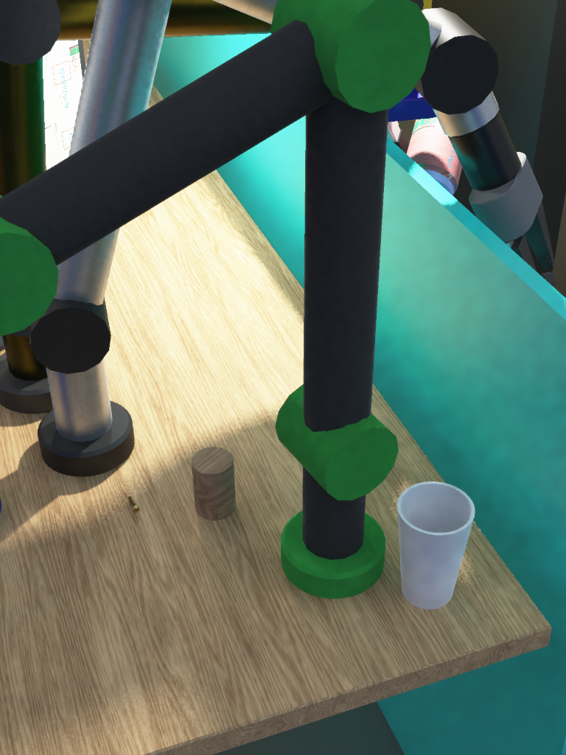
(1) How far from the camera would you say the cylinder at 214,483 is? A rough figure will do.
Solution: 42 inches
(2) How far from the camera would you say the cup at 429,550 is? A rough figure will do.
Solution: 37 inches
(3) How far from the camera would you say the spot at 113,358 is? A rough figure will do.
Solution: 52 inches
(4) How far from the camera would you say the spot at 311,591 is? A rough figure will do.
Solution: 39 inches
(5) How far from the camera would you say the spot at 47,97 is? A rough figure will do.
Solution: 54 inches
